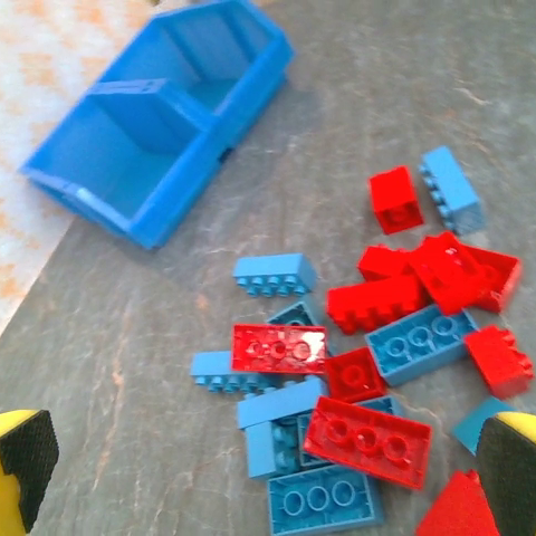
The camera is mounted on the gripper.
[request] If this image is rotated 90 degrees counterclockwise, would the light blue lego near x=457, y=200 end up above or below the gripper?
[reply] above
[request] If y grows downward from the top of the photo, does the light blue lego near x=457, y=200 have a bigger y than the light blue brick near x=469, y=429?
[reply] no
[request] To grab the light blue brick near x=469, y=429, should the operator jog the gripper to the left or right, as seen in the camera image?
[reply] right
